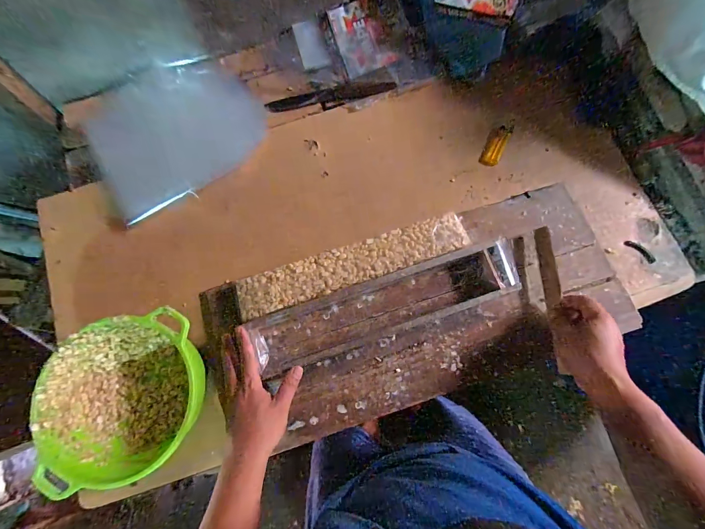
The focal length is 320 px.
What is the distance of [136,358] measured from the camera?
0.507 meters

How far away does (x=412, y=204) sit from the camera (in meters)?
0.593

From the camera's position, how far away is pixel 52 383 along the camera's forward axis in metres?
0.431

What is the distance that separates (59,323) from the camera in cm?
53.0

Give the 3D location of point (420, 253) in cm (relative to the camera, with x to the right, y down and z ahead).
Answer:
(10.5, -1.7, 49.5)

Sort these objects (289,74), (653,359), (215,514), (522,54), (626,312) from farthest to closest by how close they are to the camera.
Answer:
(653,359) → (289,74) → (522,54) → (626,312) → (215,514)

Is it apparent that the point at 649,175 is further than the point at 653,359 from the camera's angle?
No

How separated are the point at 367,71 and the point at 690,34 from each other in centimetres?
49.3

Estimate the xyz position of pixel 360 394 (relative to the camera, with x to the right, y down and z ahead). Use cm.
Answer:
(1.2, 19.8, 48.7)

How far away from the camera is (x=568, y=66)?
0.547 meters

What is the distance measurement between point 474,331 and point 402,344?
0.381 feet

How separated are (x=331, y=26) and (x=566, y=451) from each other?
784 millimetres

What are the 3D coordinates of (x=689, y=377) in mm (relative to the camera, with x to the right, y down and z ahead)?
(701, 235, 664)

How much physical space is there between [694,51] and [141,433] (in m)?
1.000

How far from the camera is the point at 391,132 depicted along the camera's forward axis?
0.600m

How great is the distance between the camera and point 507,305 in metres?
0.506

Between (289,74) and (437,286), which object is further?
(289,74)

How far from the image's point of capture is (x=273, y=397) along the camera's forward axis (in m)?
0.436

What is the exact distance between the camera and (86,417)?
1.532ft

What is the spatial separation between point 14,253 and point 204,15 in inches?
36.85

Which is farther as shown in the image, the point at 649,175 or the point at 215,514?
the point at 649,175

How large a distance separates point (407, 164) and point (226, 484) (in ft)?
1.815

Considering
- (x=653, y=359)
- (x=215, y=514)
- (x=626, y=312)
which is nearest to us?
(x=215, y=514)
